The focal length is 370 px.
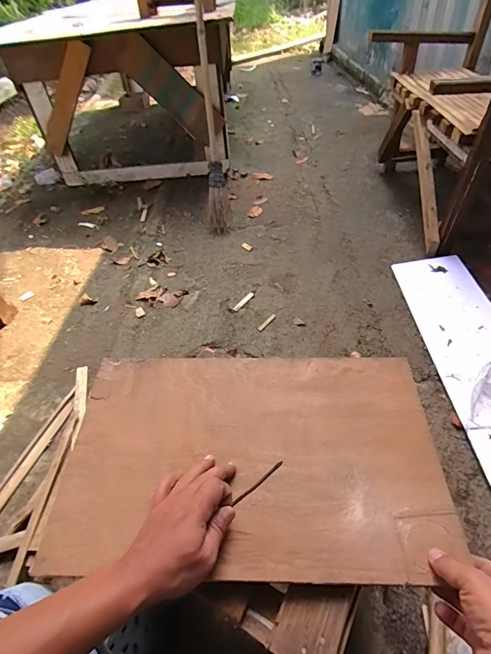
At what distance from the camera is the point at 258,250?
5.661ft

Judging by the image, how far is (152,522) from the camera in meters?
0.40

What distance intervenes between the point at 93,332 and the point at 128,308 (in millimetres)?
169

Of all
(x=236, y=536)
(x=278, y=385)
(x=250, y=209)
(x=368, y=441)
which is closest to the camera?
(x=236, y=536)

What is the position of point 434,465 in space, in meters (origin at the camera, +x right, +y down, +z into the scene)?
(0.236, 0.173, 0.467)

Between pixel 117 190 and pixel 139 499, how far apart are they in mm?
2323

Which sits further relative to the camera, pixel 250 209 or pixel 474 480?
pixel 250 209

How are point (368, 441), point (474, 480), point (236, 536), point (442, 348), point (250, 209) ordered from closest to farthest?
point (236, 536) < point (368, 441) < point (474, 480) < point (442, 348) < point (250, 209)

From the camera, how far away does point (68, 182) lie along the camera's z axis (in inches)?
94.01

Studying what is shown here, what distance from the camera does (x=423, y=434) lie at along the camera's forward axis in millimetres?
496

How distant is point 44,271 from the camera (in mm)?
1703

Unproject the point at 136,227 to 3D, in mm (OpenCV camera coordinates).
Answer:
(-573, -520, 1960)

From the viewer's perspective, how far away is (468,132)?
1197 millimetres

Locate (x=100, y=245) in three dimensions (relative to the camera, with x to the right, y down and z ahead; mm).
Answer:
(-728, -412, 1883)

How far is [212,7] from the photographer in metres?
1.90

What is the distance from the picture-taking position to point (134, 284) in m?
1.56

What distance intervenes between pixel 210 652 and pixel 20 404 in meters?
0.86

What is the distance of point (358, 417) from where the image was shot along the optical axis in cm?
52.6

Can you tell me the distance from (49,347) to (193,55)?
5.462 feet

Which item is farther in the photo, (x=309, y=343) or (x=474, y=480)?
(x=309, y=343)

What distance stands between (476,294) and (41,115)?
259.2 cm

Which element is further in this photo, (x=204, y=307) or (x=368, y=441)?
(x=204, y=307)

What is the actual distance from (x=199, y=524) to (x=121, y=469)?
0.500 feet
